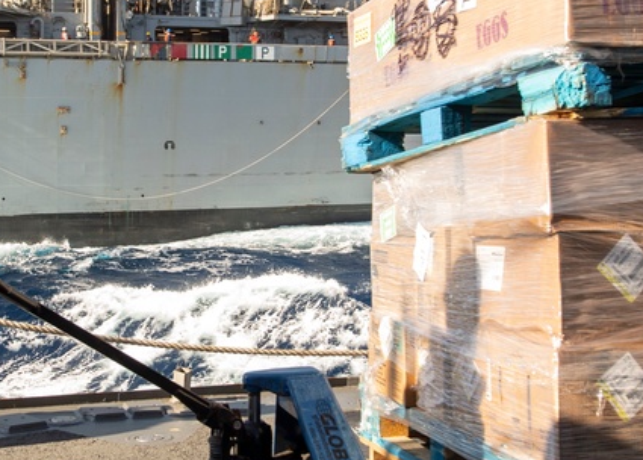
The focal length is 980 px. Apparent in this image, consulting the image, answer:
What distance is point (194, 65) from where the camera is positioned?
81.4 feet

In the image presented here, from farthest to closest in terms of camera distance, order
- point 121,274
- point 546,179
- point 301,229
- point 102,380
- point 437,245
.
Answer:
point 301,229 → point 121,274 → point 102,380 → point 437,245 → point 546,179

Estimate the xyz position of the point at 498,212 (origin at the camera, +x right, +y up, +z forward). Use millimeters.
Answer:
(532, 54, 3075)

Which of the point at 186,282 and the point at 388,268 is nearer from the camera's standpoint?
the point at 388,268

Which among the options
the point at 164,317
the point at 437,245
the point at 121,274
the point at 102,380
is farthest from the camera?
the point at 121,274

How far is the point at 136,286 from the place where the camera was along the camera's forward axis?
1900cm

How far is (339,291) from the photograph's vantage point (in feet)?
58.8

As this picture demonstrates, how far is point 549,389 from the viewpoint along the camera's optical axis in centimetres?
284

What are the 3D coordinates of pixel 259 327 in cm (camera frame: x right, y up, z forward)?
(-101, -157, 1578)

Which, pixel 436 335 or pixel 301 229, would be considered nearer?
pixel 436 335

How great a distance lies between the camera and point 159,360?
514 inches

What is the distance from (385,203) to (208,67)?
21516 millimetres

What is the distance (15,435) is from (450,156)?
9.16 ft

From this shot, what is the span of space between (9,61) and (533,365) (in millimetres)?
22087

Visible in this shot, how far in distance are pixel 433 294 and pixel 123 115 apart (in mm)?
21509

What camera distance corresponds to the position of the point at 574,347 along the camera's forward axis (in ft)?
9.30

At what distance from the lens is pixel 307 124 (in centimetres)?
2607

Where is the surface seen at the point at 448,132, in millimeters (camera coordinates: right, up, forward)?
(435, 341, 3489)

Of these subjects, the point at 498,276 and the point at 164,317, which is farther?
the point at 164,317

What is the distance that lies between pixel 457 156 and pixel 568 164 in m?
0.56

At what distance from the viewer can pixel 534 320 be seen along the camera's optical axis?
291 centimetres

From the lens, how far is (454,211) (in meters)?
3.37

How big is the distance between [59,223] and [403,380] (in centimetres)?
2107
